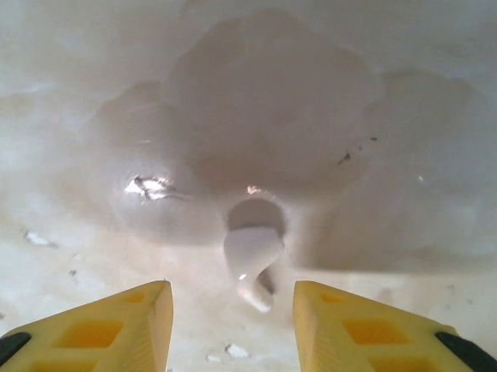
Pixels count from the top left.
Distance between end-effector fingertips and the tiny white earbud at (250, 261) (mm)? 11 millimetres
